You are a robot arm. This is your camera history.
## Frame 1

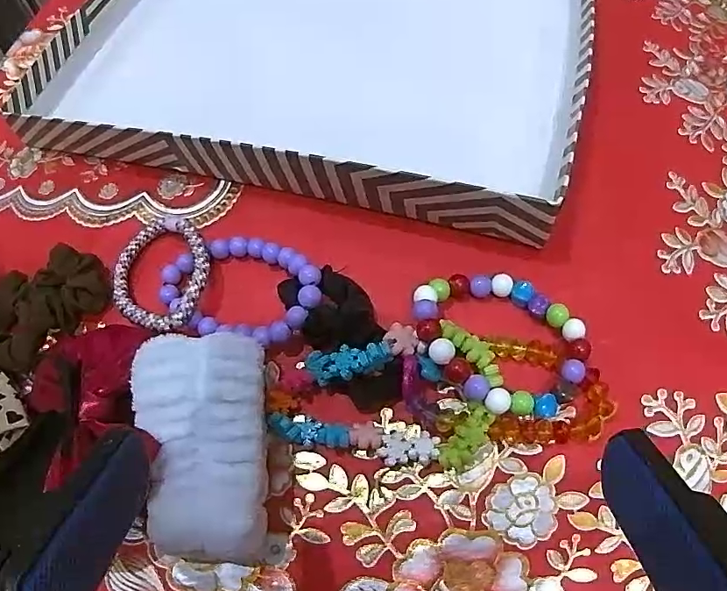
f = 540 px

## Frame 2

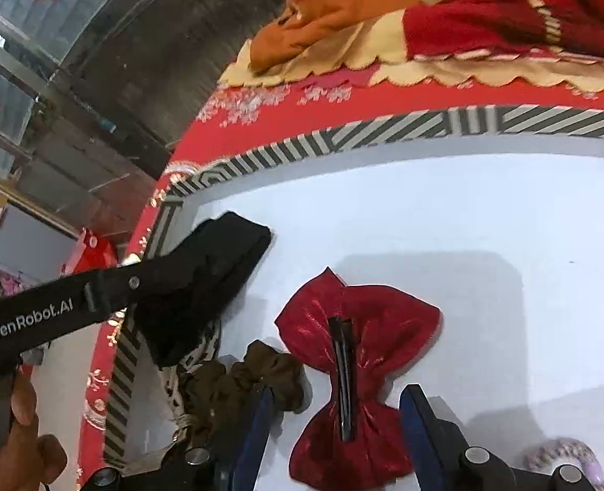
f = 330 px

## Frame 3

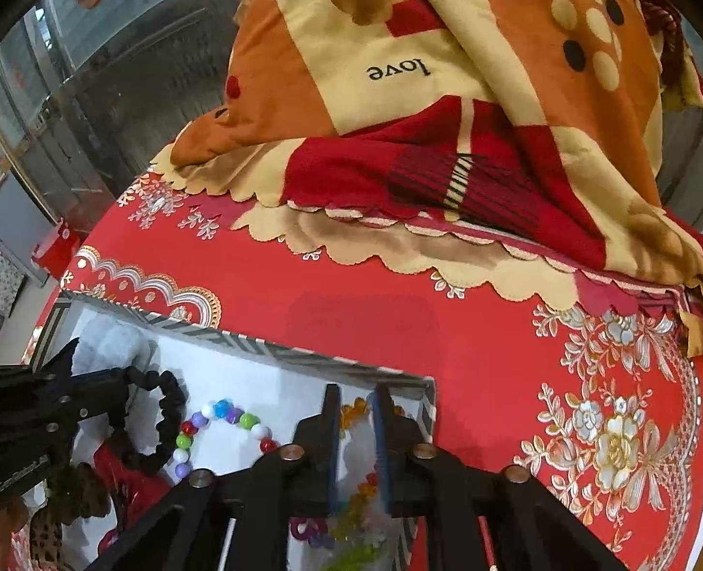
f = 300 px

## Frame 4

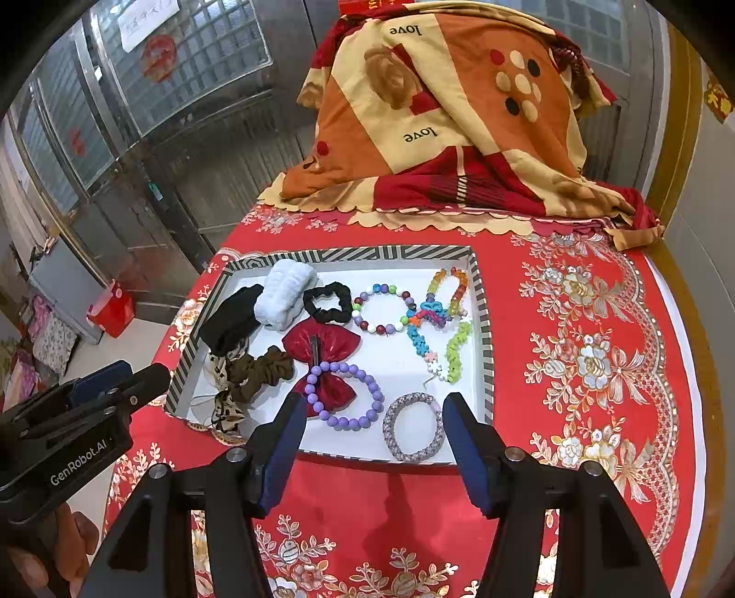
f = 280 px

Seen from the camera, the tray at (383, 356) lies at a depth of 10.9 inches.
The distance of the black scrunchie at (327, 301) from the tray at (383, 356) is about 4.0 inches.
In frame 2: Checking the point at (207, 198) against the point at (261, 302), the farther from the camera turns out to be the point at (207, 198).
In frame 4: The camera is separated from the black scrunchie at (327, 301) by 13.0 inches.
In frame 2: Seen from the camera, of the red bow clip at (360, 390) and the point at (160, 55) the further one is the point at (160, 55).
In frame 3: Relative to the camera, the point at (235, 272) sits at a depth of 8.4 inches.
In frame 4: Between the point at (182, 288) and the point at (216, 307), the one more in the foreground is the point at (216, 307).
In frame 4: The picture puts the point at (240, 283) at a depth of 15.0 inches.
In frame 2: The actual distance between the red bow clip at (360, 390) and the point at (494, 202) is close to 4.7 inches.
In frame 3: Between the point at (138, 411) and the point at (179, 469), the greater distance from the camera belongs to the point at (138, 411).
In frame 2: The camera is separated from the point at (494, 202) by 6.0 inches.
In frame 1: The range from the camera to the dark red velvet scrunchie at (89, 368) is 8.0 inches.
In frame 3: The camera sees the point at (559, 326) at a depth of 6.6 inches.
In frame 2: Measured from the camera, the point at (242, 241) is 8.0 inches away.
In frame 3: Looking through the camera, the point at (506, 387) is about 5.9 inches away.
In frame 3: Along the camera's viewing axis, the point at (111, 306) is 6.7 inches out.
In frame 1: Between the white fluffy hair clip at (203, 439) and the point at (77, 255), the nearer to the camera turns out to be the white fluffy hair clip at (203, 439).
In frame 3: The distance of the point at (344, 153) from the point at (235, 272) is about 5.0 inches.
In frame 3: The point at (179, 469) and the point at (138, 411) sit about 2.3 inches from each other.
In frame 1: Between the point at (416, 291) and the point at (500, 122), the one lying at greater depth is the point at (500, 122).
